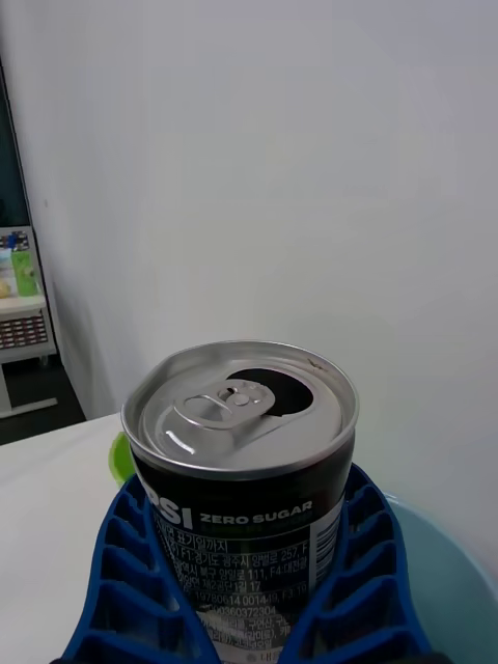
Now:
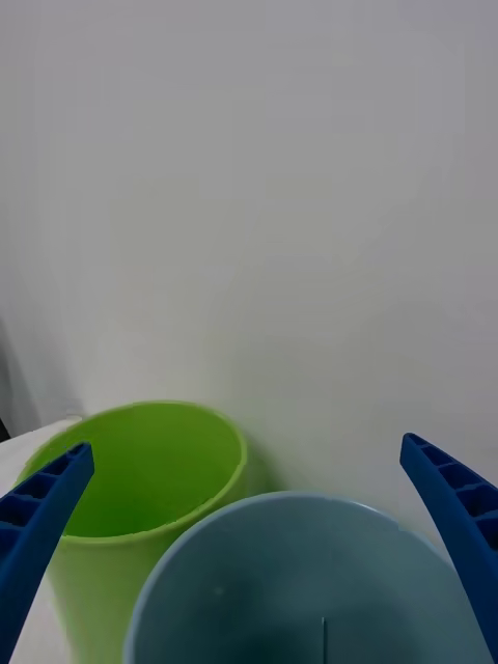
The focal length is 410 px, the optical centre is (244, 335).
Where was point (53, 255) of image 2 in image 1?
[140, 259]
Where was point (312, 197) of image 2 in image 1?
[371, 229]
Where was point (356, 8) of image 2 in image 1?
[416, 75]
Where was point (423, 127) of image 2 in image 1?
[469, 177]
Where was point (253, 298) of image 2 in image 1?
[315, 312]
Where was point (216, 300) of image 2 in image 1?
[282, 311]
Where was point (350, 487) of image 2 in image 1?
[391, 488]
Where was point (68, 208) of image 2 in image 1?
[157, 219]
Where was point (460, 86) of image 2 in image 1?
out of view
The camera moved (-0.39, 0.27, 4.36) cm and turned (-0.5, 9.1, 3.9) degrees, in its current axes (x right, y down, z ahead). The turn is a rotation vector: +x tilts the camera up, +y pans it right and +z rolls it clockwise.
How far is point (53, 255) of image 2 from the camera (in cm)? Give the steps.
In image 1: (140, 259)
Lens distortion: small
Corrected for the turn = (140, 259) rotated by (0.5, -9.1, -3.9) degrees = (61, 261)
Parallax in x = 61 − 53 = 8 px, too small to triangulate
Estimated depth ≈ 67.7 cm
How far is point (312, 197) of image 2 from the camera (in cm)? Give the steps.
In image 1: (371, 229)
Lens distortion: small
Corrected for the turn = (371, 229) rotated by (0.5, -9.1, -3.9) degrees = (295, 223)
Parallax in y = 223 − 197 = 26 px
Pixels from centre = 223 − 335 = -112 px
Depth = (focal length × move down − pixels from centre × move ahead) ÷ parallax = (410 × 0.27 − (-112) × 4.36) ÷ 26 = (110.7 − (-488.32)) ÷ 26 = 599.02 ÷ 26 = 23.0 cm
